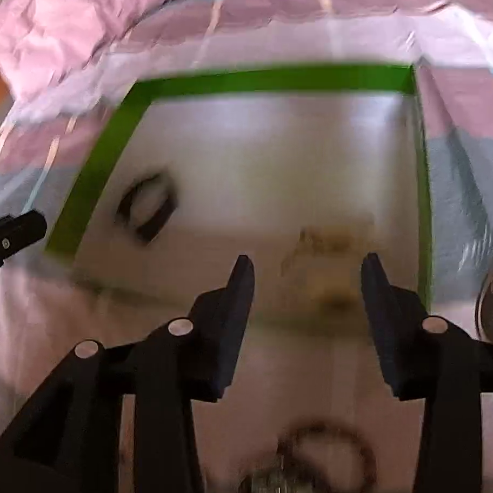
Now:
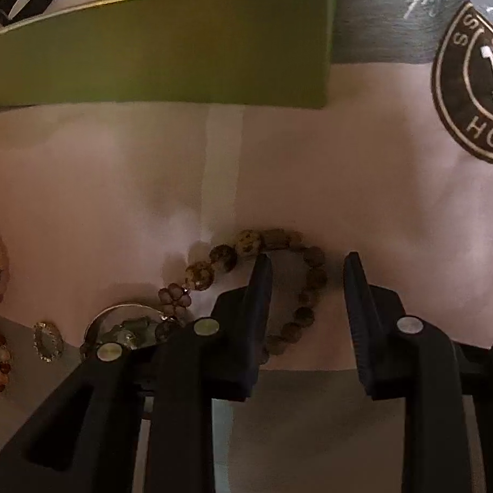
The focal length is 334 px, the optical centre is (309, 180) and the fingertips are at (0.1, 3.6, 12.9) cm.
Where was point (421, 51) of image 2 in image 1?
[469, 294]
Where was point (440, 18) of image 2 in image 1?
[483, 268]
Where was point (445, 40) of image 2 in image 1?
[484, 287]
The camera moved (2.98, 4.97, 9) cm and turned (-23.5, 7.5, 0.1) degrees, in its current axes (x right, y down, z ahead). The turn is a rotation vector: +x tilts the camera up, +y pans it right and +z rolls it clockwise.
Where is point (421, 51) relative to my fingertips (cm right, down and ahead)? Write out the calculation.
In image 1: (469, 294)
Lens distortion: too large to triangulate
Depth: about 14.3 cm
Right of the camera: about 5.3 cm
Down from the camera: about -6.1 cm
From the fingertips = (right, down, depth) - fingertips = (5.3, -6.1, 14.3) - (0.1, 3.6, 12.9) = (5.2, -9.7, 1.4) cm
Would the fingertips close on that exact spot? no
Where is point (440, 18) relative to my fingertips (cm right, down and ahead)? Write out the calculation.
In image 1: (483, 268)
Lens distortion: too large to triangulate
Depth: about 13.9 cm
Right of the camera: about 6.3 cm
Down from the camera: about -7.9 cm
From the fingertips = (right, down, depth) - fingertips = (6.3, -7.9, 13.9) - (0.1, 3.6, 12.9) = (6.2, -11.5, 1.0) cm
Would the fingertips close on that exact spot? no
